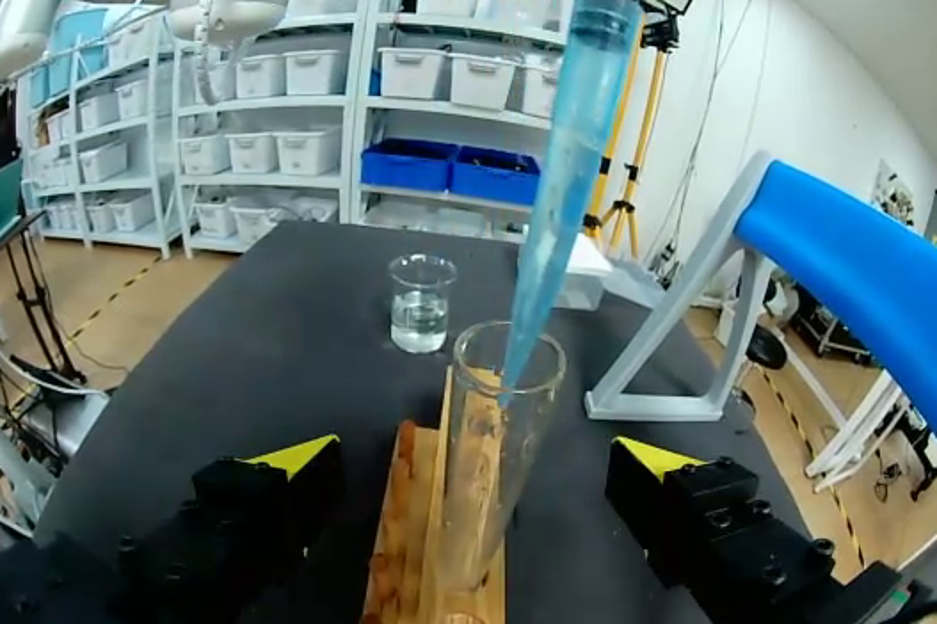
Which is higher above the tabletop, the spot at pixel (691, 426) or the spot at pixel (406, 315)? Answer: the spot at pixel (406, 315)
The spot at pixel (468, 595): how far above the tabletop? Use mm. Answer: roughly 86 mm
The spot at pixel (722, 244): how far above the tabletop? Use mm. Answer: roughly 191 mm
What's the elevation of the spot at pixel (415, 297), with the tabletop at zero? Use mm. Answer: roughly 66 mm
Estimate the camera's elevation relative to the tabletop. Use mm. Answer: roughly 250 mm
